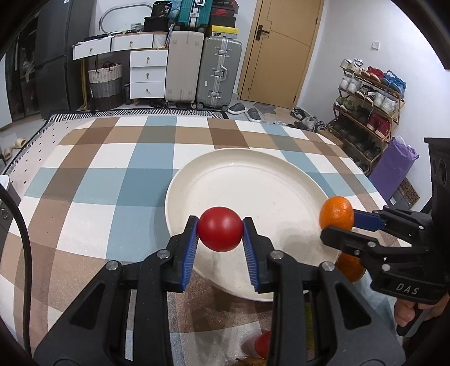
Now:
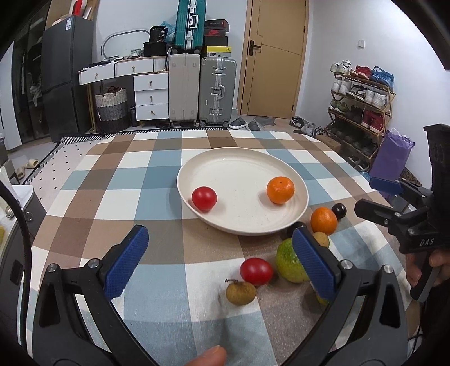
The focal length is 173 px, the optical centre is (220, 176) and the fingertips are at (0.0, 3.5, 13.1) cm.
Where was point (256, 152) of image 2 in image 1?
[271, 157]
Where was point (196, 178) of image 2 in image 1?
[195, 190]
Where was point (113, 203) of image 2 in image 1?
[79, 225]
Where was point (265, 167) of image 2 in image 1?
[283, 178]
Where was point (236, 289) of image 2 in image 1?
out of view
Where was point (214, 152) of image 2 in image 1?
[220, 154]
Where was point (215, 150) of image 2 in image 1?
[221, 151]
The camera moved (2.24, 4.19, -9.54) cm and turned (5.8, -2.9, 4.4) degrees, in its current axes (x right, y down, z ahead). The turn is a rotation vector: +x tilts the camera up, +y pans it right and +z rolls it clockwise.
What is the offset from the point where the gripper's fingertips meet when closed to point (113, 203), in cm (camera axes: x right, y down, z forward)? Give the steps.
In image 1: (79, 225)
Lens distortion: too large to triangulate
Depth by eye ~ 24.5 cm
Right of the camera ~ -17.6 cm
Down from the camera ~ 4.5 cm
Offset = (right, down, depth) - fingertips = (-17.6, 4.5, 24.5) - (0.0, 3.5, 13.1) = (-17.6, 1.0, 11.4) cm
Between the fingers? no
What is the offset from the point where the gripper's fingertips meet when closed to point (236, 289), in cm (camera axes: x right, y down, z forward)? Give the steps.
In image 1: out of view, so can't triangulate
Depth by eye ~ 14.1 cm
Right of the camera ~ 1.6 cm
Down from the camera ~ 10.9 cm
Offset = (right, down, depth) - fingertips = (1.6, 10.9, 14.1) - (0.0, 3.5, 13.1) = (1.6, 7.4, 1.0) cm
Between the fingers? no
